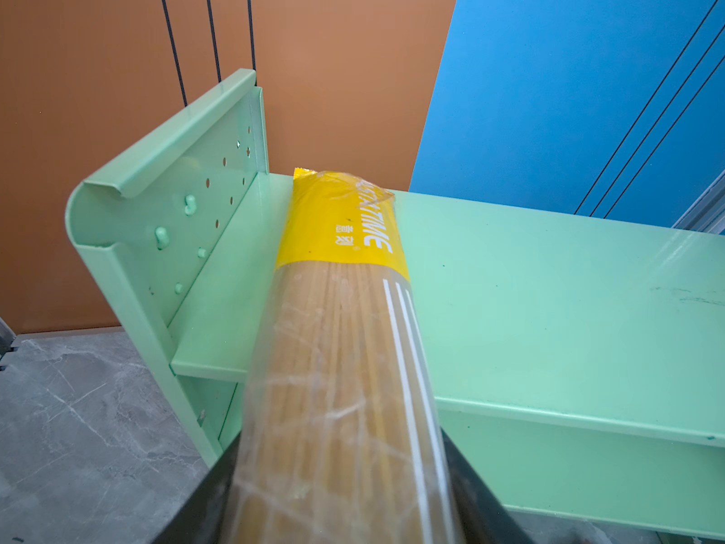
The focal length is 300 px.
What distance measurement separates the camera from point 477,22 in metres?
0.328

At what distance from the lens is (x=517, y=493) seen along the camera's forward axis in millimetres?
274

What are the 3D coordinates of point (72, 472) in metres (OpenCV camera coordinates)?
(-0.330, 0.214, 0.326)

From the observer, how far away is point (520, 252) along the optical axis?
0.255m

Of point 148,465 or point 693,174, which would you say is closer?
point 148,465

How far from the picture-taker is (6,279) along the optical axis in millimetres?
383

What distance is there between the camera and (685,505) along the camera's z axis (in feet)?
0.958

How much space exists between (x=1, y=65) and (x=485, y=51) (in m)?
0.478

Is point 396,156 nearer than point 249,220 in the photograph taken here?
No

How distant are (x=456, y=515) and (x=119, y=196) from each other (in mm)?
148

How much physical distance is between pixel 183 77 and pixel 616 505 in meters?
0.543

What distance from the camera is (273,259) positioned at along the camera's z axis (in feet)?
0.685

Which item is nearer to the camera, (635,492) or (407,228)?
(407,228)

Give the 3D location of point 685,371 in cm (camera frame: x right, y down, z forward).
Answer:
(18.8, 5.4, 19.4)

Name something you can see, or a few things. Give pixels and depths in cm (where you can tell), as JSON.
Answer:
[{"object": "light green shelf", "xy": [552, 282], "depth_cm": 23.4}, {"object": "yellow-ended spaghetti pack", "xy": [340, 282]}]

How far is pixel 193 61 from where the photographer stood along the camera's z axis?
0.286 metres

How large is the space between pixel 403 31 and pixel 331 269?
0.288m

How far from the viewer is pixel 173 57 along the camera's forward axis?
0.912ft
